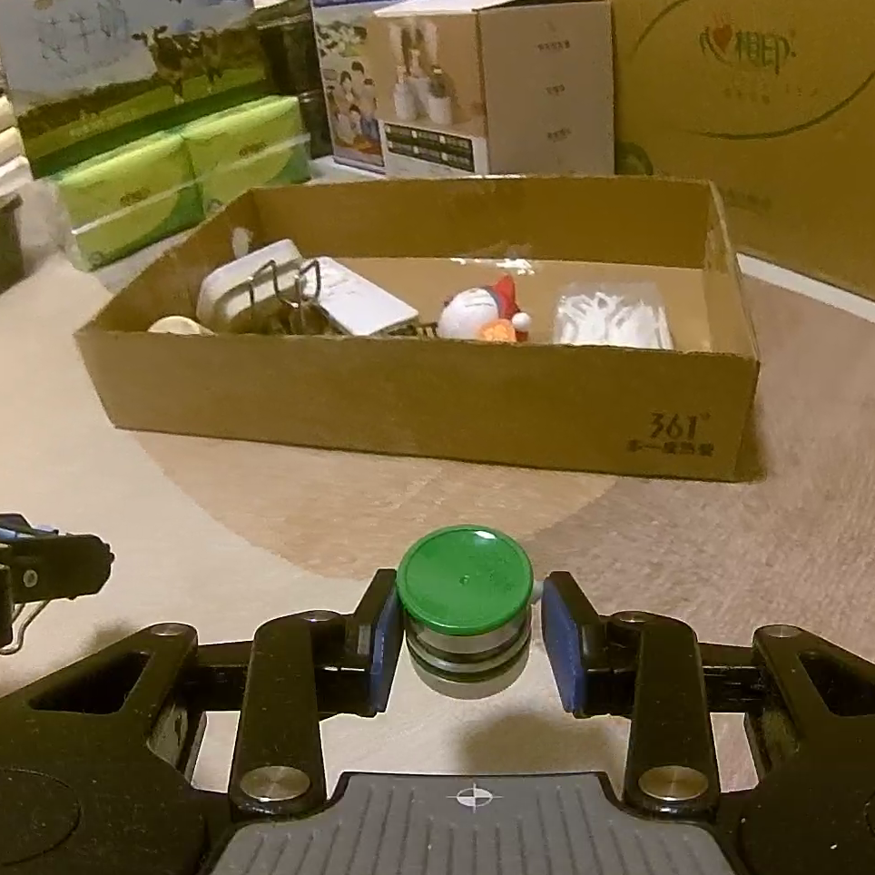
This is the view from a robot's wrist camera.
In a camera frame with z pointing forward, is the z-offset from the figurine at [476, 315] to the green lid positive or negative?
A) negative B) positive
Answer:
A
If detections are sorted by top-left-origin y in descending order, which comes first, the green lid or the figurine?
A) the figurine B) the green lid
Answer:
B
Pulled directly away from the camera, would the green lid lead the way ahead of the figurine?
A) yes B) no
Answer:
B
